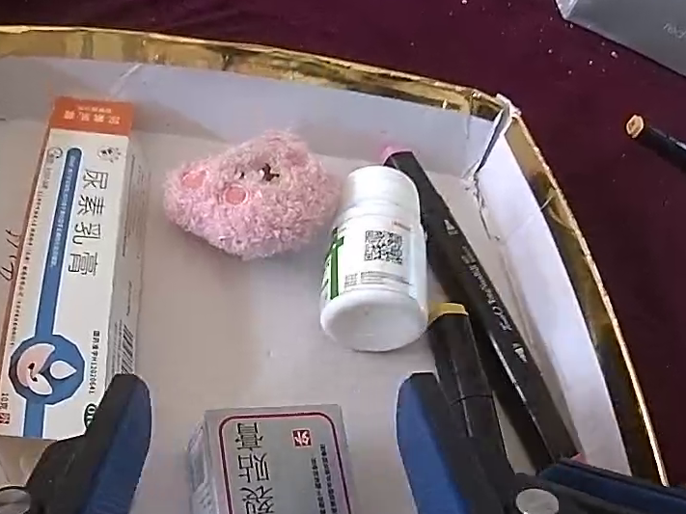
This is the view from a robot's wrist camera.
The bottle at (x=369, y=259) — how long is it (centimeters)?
6.3 cm or so.

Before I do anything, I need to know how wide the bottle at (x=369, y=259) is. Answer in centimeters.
Approximately 3.1 cm.

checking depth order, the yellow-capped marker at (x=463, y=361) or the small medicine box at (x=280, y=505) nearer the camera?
It looks like the small medicine box is nearer.

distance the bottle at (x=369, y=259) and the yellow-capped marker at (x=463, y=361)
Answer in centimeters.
The distance is about 4.6 cm.

